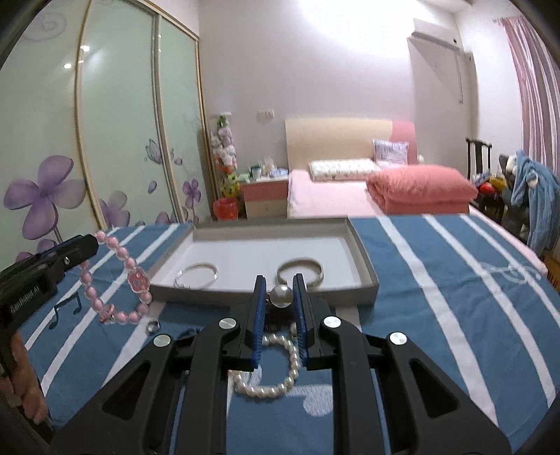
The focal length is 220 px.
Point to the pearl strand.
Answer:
(283, 296)

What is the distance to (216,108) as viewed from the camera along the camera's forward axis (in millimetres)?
2054

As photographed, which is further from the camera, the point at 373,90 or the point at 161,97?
the point at 373,90

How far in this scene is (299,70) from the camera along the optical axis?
183.4cm

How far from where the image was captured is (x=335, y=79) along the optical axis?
1.847 meters

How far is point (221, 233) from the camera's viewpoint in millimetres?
436

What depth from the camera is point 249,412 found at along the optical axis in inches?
5.43

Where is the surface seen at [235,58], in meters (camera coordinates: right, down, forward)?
(-0.491, -1.844, 1.793)

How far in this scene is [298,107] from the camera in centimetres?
201.9

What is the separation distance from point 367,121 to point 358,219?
1.991 meters

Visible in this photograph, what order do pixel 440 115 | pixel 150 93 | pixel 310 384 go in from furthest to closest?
pixel 440 115 > pixel 150 93 > pixel 310 384

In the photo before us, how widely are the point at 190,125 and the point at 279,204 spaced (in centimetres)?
120.7

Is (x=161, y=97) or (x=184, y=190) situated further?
(x=184, y=190)

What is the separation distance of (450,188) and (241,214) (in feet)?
6.399

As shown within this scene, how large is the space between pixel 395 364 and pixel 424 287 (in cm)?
26.7

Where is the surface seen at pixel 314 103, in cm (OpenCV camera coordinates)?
(35.8, -130.2, 198.7)

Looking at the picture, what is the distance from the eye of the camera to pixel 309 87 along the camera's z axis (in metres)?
1.914

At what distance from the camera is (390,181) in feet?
3.701
